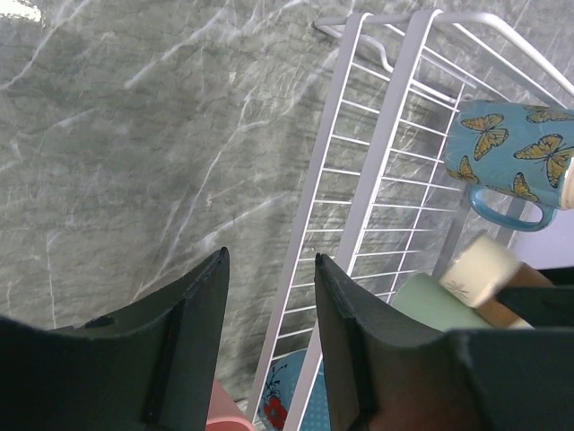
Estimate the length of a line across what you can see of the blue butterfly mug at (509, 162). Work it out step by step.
Actual size ≈ 13.2 cm
Opposite edges: (509, 102), (509, 227)
Apparent size = 227 - 102 = 125 px
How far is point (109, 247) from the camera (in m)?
0.25
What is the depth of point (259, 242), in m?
0.32
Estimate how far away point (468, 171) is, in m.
0.36
